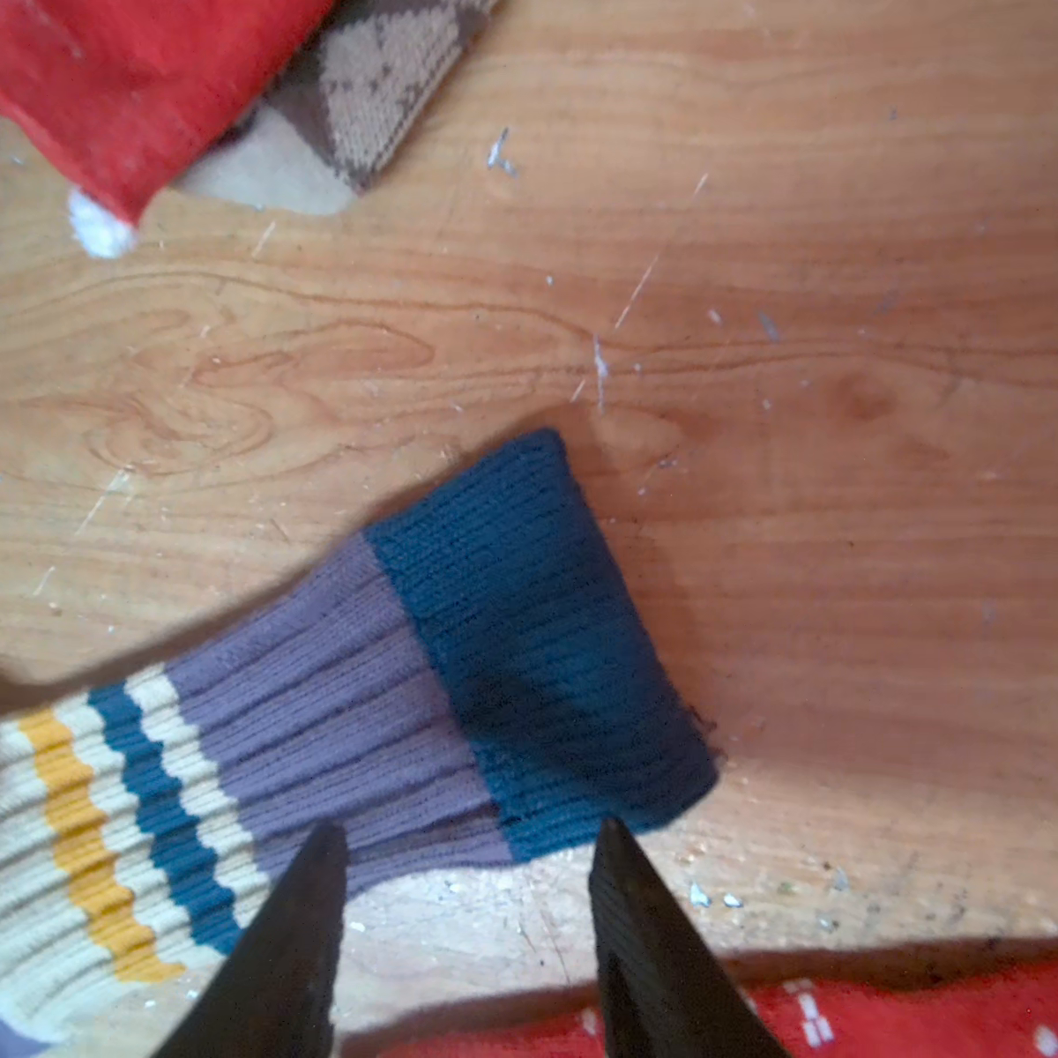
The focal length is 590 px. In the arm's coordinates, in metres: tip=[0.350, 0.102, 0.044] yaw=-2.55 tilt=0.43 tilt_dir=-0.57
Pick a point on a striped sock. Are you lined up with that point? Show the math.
Striped sock: pixel (444, 703)
Where the gripper would land: (498, 776)
Offset right in the picture ≈ -0.010 m
Offset up in the picture ≈ 0.013 m
Picture right, in the arm's axes = (cos(yaw), sin(yaw)) = (cos(-2.55), sin(-2.55)) = (-0.830, -0.558)
Picture up, in the arm's axes = (-sin(yaw), cos(yaw)) = (0.558, -0.830)
Move = offset right * picture right + offset up * picture up = -0.010 * (-0.830, -0.558) + 0.013 * (0.558, -0.830) = (0.016, -0.005) m
Goal = tip + move = (0.350, 0.102) + (0.016, -0.005) = (0.366, 0.097) m
Distance to move = sqrt(0.016^2 + (-0.005)^2) = 0.017 m
Lined up (within 0.02 m)? 0.017 < 0.02, so yes
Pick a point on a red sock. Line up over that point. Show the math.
Red sock: pixel (127, 82)
Where the gripper would land: (498, 776)
Offset right in the picture ≈ -0.061 m
Offset up in the picture ≈ 0.118 m
Picture right, in the arm's axes = (cos(yaw), sin(yaw)) = (cos(-2.55), sin(-2.55)) = (-0.830, -0.558)
Picture up, in the arm's axes = (-sin(yaw), cos(yaw)) = (0.558, -0.830)
Move = offset right * picture right + offset up * picture up = -0.061 * (-0.830, -0.558) + 0.118 * (0.558, -0.830) = (0.116, -0.064) m
Goal = tip + move = (0.350, 0.102) + (0.116, -0.064) = (0.466, 0.038) m
Distance to move = sqrt(0.116^2 + (-0.064)^2) = 0.132 m
Already lined up (within 0.02 m)? 0.132 >= 0.02, so no
